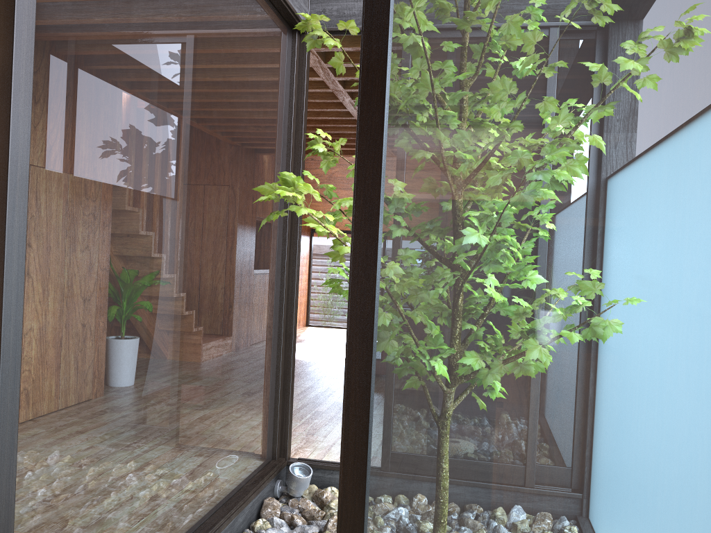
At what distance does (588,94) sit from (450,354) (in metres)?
0.49

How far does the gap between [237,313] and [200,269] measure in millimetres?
423

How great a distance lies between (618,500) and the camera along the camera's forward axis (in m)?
1.02

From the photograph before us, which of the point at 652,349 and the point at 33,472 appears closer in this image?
the point at 652,349

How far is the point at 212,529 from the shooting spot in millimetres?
2381

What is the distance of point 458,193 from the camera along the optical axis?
3.49ft

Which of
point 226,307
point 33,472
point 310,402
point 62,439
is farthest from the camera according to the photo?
point 310,402

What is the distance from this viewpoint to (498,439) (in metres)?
1.05

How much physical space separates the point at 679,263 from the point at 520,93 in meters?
0.38

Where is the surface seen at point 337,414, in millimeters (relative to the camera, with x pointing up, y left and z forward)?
(-1014, 195, 4312)

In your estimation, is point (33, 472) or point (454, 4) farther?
point (33, 472)

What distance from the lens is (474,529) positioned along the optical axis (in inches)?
41.8

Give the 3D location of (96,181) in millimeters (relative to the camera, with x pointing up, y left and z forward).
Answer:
(238, 721, 1653)

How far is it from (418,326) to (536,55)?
19.8 inches

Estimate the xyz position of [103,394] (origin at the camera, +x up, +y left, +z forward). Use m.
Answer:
(-0.35, 0.74, 1.73)

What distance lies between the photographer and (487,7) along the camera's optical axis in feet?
3.46

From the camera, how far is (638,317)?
1.01 meters

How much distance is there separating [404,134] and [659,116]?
1.38 ft

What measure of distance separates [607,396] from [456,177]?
1.46 feet

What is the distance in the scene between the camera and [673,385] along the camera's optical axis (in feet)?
3.29

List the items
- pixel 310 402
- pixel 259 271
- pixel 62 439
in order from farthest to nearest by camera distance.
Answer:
pixel 310 402
pixel 259 271
pixel 62 439

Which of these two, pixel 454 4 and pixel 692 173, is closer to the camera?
pixel 692 173

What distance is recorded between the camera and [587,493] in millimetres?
1028
